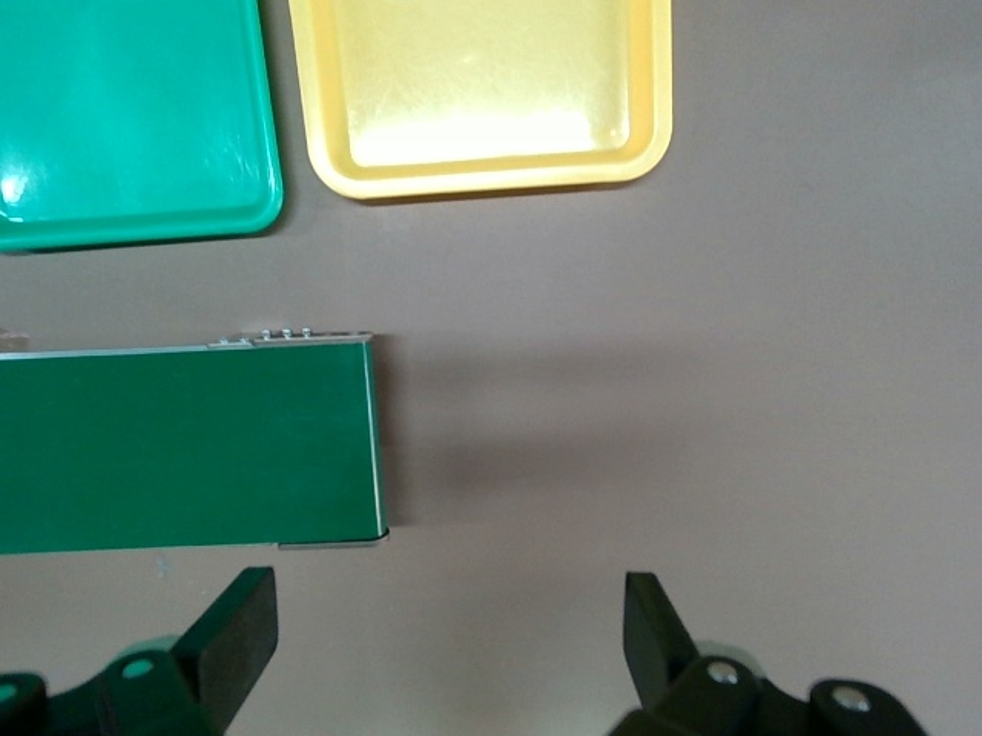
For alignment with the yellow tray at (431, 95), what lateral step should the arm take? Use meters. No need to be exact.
The left/right gap between the gripper fingers and the yellow tray at (431, 95) measures 0.03 m to the left.
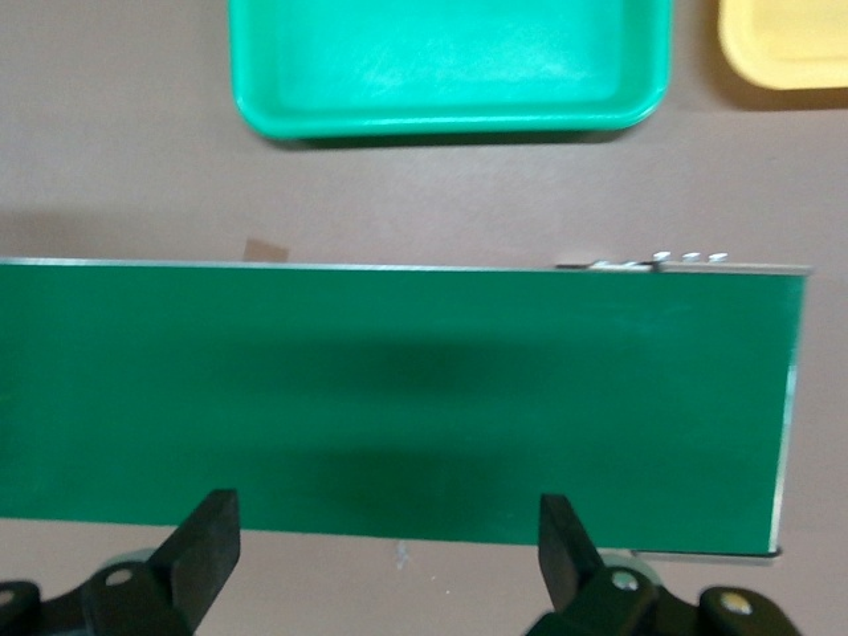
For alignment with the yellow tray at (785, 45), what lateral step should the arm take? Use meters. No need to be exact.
The left/right gap between the gripper fingers and the yellow tray at (785, 45) measures 0.22 m to the right.
